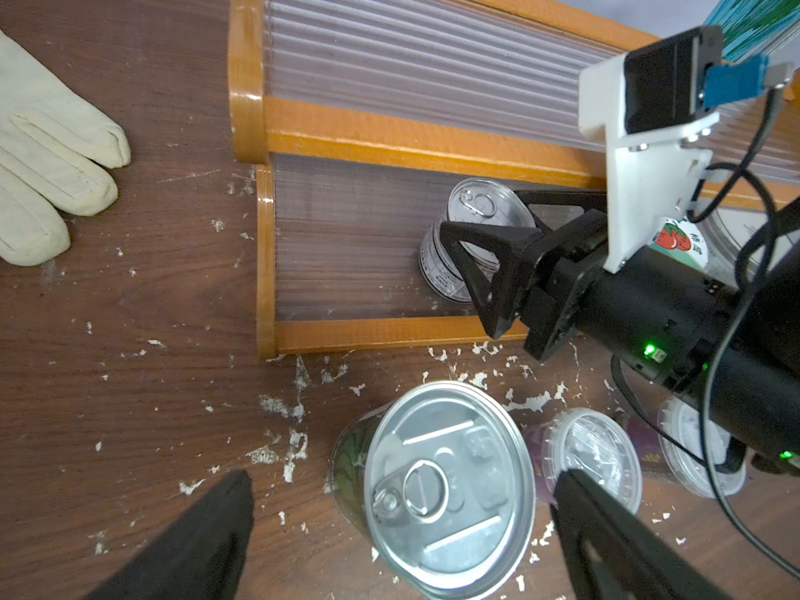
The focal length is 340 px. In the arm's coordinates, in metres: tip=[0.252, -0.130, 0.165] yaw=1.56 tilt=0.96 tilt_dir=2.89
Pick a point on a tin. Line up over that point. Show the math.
Tin: at (431, 469)
Going straight down, the gripper lands at: (370, 482)
Offset right in the picture: about 0.025 m
Offset up in the picture: about 0.003 m
Picture right, in the arm's axes = (cos(yaw), sin(yaw)) = (cos(1.56), sin(1.56)) = (0.011, 1.000)
Picture up, in the arm's axes = (-sin(yaw), cos(yaw)) = (-1.000, 0.011)
Move = offset right * picture right + offset up * picture up = 0.025 * (0.011, 1.000) + 0.003 * (-1.000, 0.011) = (-0.003, 0.025) m
New position = tip + move = (0.252, -0.130) + (-0.003, 0.025) = (0.249, -0.105) m
Length of the move = sqrt((-0.003)^2 + 0.025^2) = 0.025 m
Lined up before the move (within 0.02 m)? 0.025 >= 0.02, so no
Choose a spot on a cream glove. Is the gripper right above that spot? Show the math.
Cream glove: at (11, 138)
Going straight down, the gripper lands at: (370, 482)
Offset right in the picture: about -0.233 m
Offset up in the picture: about 0.195 m
Picture right, in the arm's axes = (cos(yaw), sin(yaw)) = (cos(1.56), sin(1.56)) = (0.011, 1.000)
Picture up, in the arm's axes = (-sin(yaw), cos(yaw)) = (-1.000, 0.011)
Move = offset right * picture right + offset up * picture up = -0.233 * (0.011, 1.000) + 0.195 * (-1.000, 0.011) = (-0.198, -0.231) m
New position = tip + move = (0.252, -0.130) + (-0.198, -0.231) = (0.054, -0.361) m
Length of the move = sqrt((-0.198)^2 + (-0.231)^2) = 0.304 m
Lined up (within 0.02 m)? 0.304 >= 0.02, so no
